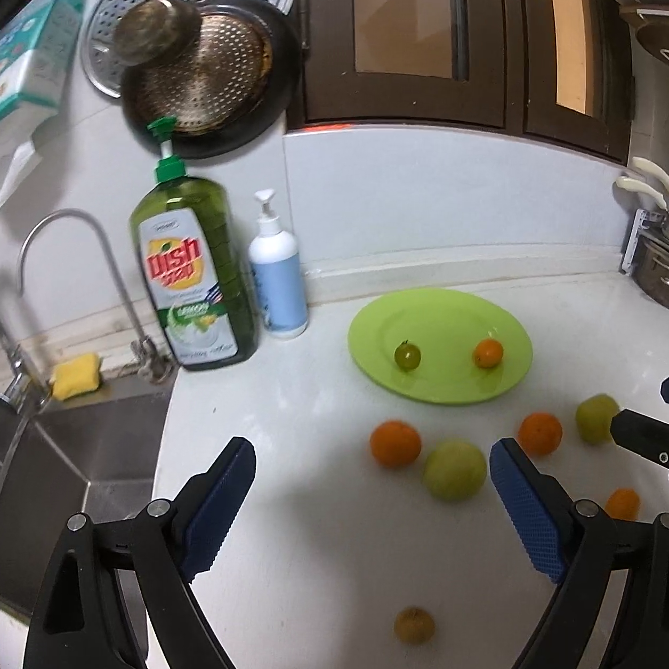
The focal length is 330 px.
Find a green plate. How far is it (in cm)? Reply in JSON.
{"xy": [445, 323], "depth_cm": 42.4}
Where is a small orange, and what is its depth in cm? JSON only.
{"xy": [395, 443], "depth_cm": 25.0}
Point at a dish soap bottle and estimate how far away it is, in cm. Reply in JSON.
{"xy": [179, 225], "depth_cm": 25.4}
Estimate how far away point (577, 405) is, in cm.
30.9
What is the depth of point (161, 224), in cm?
24.6
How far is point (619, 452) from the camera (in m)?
0.25
